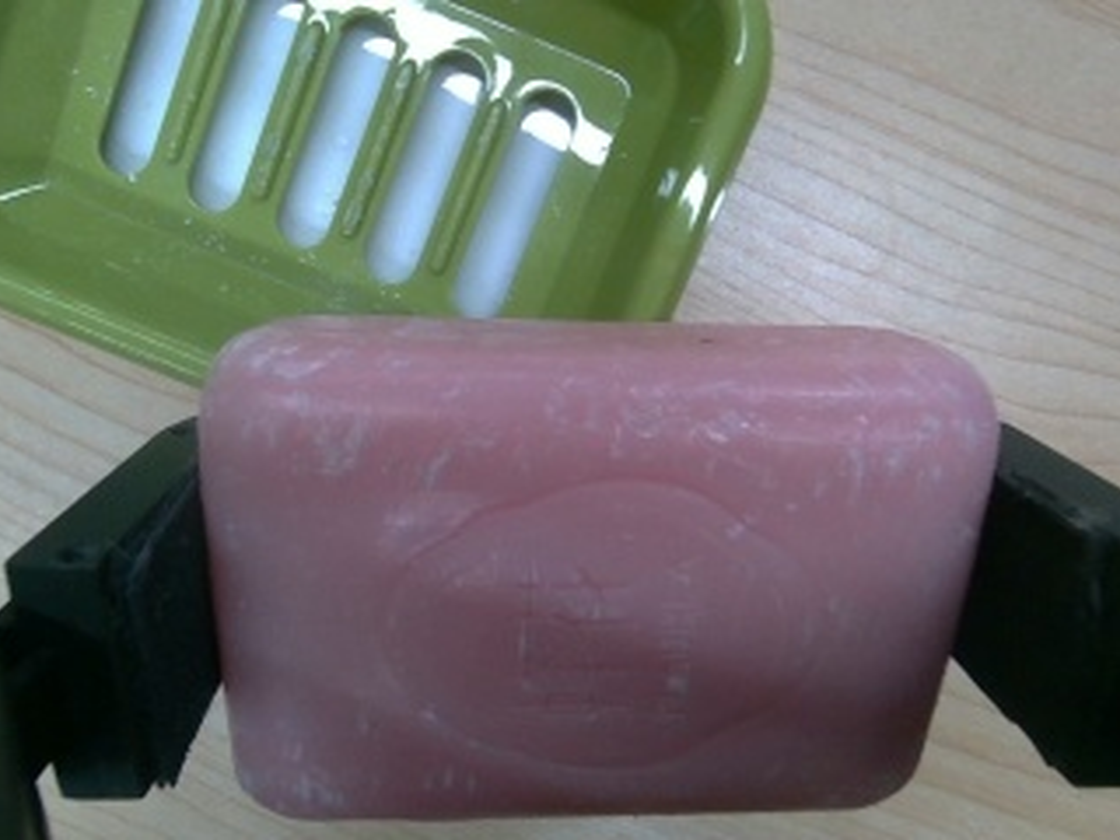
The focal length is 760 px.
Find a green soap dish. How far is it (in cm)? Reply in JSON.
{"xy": [176, 169], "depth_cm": 13.7}
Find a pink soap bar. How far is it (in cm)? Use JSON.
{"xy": [593, 540], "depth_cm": 6.7}
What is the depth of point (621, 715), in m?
0.07
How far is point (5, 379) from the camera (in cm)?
15.2
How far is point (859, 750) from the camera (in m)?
0.08
